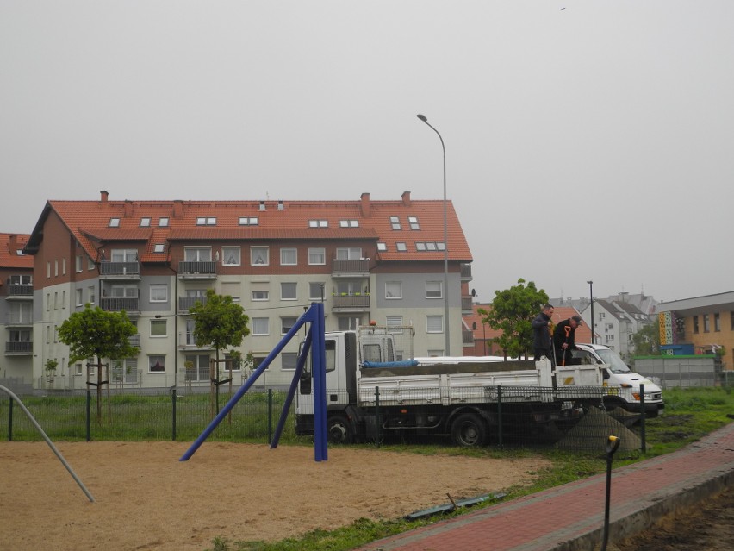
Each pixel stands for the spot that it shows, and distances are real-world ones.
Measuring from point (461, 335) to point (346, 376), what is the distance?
4157cm

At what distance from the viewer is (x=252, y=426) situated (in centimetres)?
2128

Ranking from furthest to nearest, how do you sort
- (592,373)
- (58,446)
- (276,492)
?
(58,446), (592,373), (276,492)

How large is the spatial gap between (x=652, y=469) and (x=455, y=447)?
513 centimetres

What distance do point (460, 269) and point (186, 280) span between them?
63.7ft

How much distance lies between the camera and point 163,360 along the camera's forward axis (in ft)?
180

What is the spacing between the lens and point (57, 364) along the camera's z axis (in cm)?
5741

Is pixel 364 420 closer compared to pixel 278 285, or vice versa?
pixel 364 420

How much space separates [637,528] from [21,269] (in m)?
70.1

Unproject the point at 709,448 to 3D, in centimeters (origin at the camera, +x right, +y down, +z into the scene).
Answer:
(655, 331, 1531)

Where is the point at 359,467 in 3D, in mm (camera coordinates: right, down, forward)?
(-132, 3465, 14430)

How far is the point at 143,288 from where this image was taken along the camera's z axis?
55.4 metres

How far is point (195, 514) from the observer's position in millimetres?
10172

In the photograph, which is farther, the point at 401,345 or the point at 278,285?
the point at 278,285

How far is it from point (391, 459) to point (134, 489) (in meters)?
5.12

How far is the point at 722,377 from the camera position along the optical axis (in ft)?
143

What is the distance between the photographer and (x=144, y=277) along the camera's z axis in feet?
182

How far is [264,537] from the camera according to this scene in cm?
867

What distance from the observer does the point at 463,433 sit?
17.1 meters

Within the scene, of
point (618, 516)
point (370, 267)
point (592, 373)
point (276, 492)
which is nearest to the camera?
point (618, 516)

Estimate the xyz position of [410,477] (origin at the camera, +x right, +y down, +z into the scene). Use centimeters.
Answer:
(71, 328, 1300)

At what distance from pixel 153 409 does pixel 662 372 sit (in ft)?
103

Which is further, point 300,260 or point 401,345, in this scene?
point 300,260
